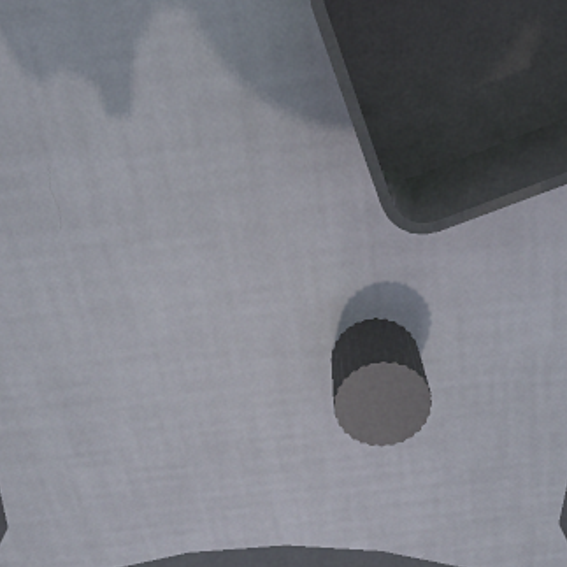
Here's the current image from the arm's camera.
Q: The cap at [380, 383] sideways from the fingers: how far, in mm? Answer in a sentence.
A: Centering the tool tip on the cap at [380, 383] calls for a sideways translation of 24 mm right.
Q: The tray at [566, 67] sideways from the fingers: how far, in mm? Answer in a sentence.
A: Centering the tool tip on the tray at [566, 67] calls for a sideways translation of 67 mm right.
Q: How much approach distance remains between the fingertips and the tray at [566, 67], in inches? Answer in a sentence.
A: Projected onto the approach axis, the distance from the fingertips to the tray at [566, 67] comes to 3.8 in.
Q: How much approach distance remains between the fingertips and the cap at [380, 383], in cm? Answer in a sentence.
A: In the pointing direction, the distance still to close between the jaws and the cap at [380, 383] is 7.3 cm.
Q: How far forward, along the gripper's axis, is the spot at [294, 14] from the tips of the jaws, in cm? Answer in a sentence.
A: Along the gripper's pointing direction, the spot at [294, 14] lies ahead of the fingertips by 10.0 cm.
